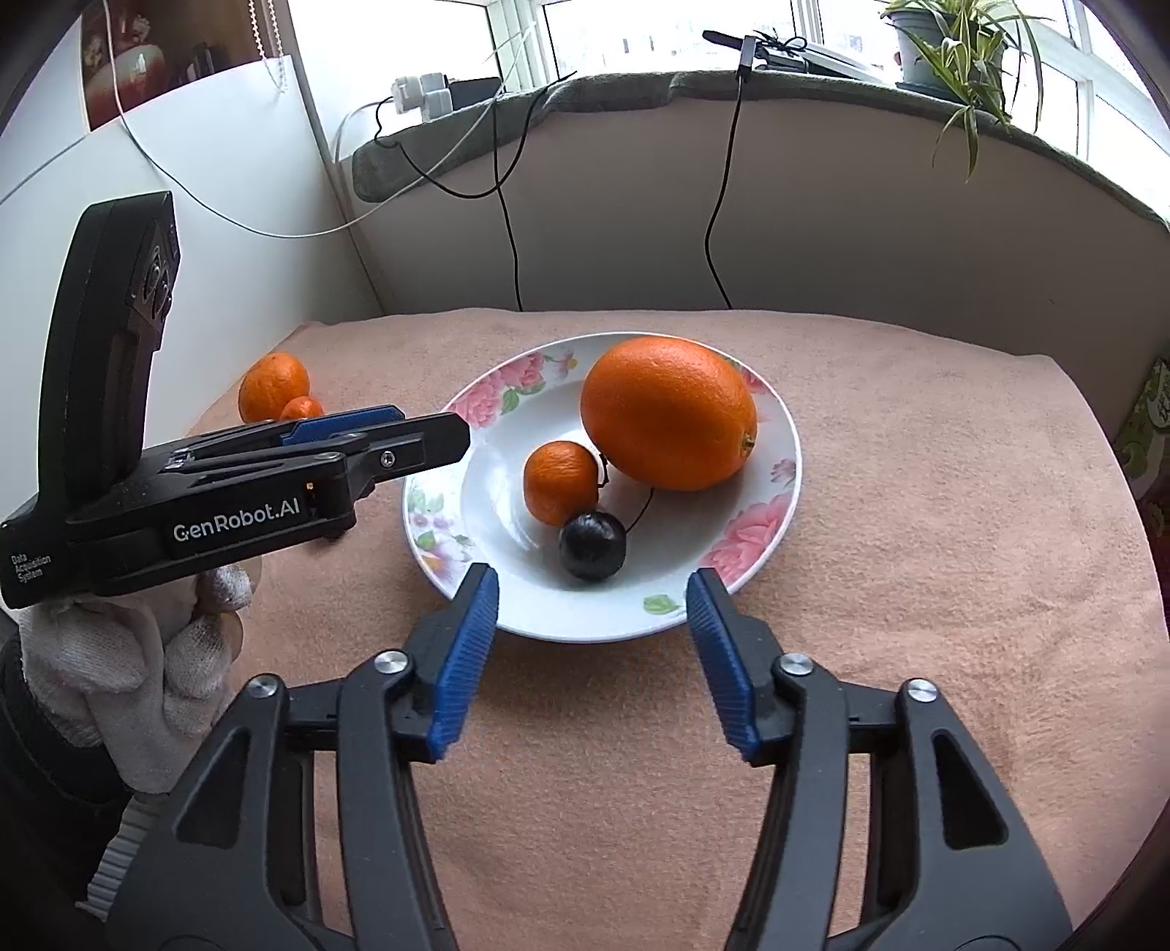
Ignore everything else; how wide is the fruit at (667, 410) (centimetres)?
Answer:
7.2 cm
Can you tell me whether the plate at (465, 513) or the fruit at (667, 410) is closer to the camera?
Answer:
The fruit
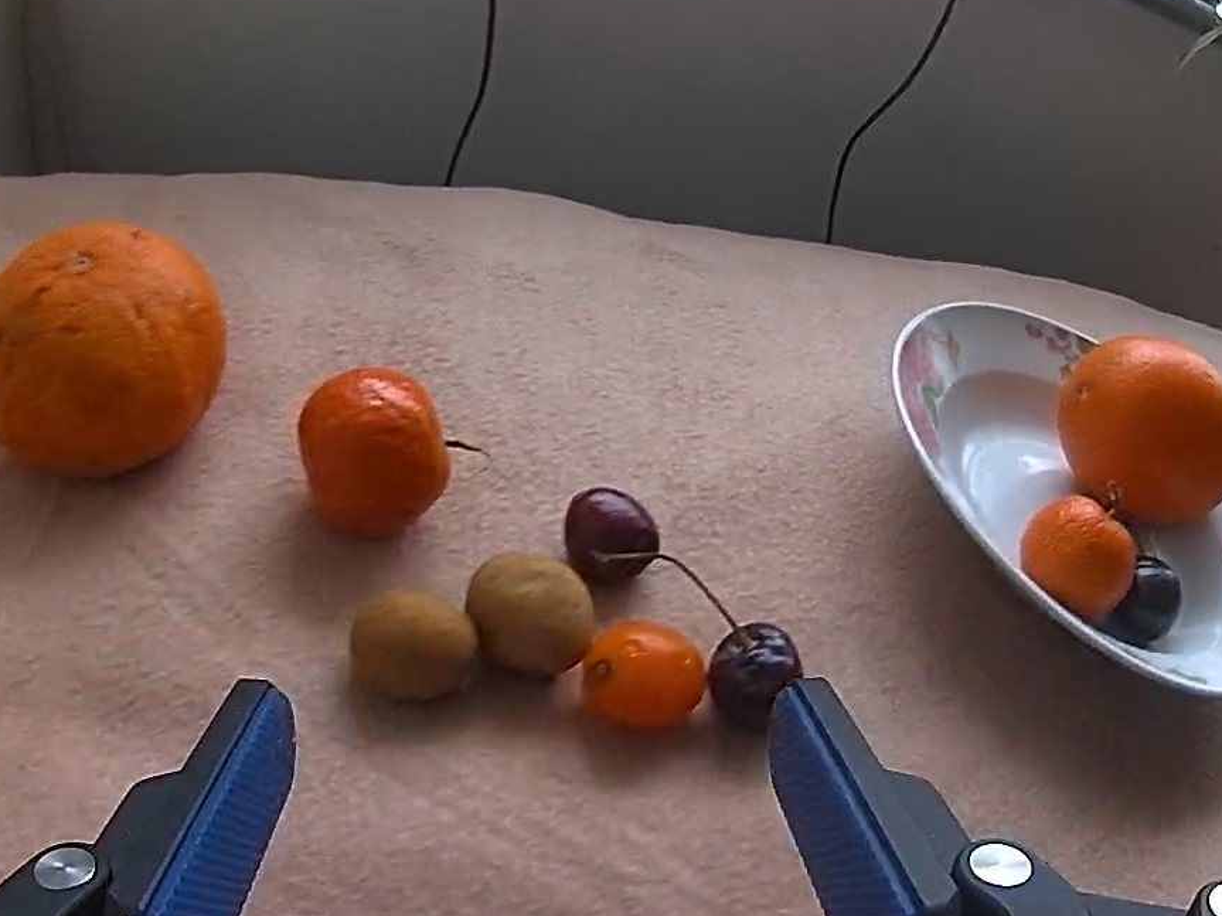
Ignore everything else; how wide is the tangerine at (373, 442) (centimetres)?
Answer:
3.4 cm
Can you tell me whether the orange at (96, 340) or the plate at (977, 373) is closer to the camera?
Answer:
The orange
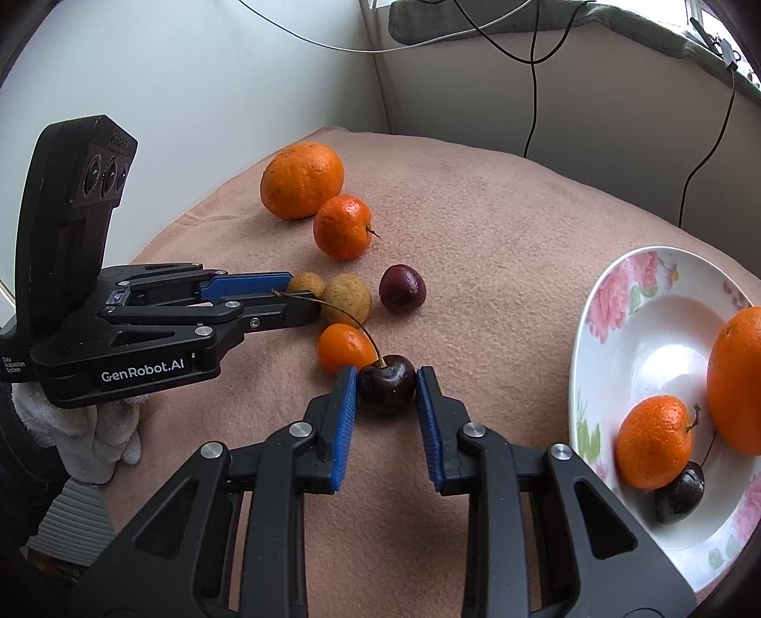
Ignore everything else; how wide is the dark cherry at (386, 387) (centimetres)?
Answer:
2.4 cm
